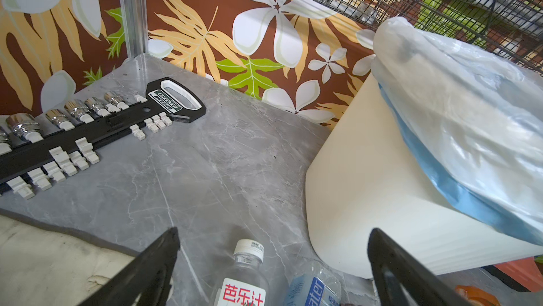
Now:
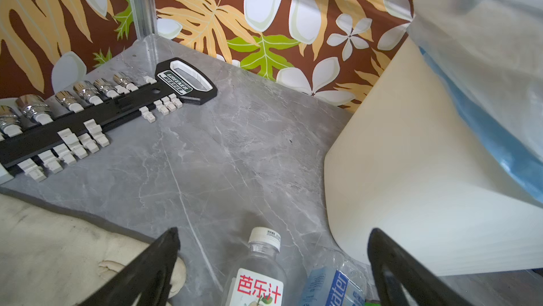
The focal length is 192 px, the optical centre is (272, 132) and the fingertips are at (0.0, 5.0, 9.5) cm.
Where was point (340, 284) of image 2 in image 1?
[317, 290]
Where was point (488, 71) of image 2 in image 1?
[419, 109]
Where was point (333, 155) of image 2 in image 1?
[313, 169]
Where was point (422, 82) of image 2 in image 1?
[380, 111]
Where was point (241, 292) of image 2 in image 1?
[226, 300]
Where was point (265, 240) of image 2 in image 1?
[249, 251]
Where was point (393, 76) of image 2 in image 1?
[360, 103]
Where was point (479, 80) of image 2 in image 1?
[414, 115]
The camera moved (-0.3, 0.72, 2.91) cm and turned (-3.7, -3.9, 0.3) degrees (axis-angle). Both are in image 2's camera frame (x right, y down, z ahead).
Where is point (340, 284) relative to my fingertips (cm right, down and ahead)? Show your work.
In image 1: (317, 290)
Lens distortion: small
Without the rotation = (317, 290) rotated by (3.7, 3.9, -0.3) degrees = (329, 273)
Disparity in x = 329 - 340 = -11 px
Pixels from centre = 329 - 272 = 57 px
Depth = (focal length * move right - pixels from centre * move ahead) / disparity = (192 * (-0.3) - 57 * 2.91) / (-11) = (-57.6 - 165.87) / (-11) = -223.47 / (-11) = 20.3 cm
Right of the camera ≈ 7.3 cm
Down from the camera ≈ 15.1 cm
From the fingertips = (right, down, depth) - fingertips = (7.3, 15.1, 20.3) - (0.0, 5.0, 9.5) = (7.3, 10.1, 10.8) cm
Would the fingertips close on that exact spot? no
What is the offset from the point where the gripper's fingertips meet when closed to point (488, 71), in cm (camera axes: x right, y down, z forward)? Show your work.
In image 1: (419, 109)
Lens distortion: small
Without the rotation = (419, 109) rotated by (3.7, 3.9, -0.3) degrees = (442, 94)
Disparity in x = 442 - 488 = -46 px
Pixels from centre = 442 - 272 = 170 px
Depth = (focal length * move right - pixels from centre * move ahead) / disparity = (192 * (-0.3) - 170 * 2.91) / (-46) = (-57.6 - 494.7) / (-46) = -552.3 / (-46) = 12.0 cm
Right of the camera ≈ 13.5 cm
Down from the camera ≈ -3.6 cm
From the fingertips = (right, down, depth) - fingertips = (13.5, -3.6, 12.0) - (0.0, 5.0, 9.5) = (13.5, -8.6, 2.5) cm
Would the fingertips close on that exact spot? no
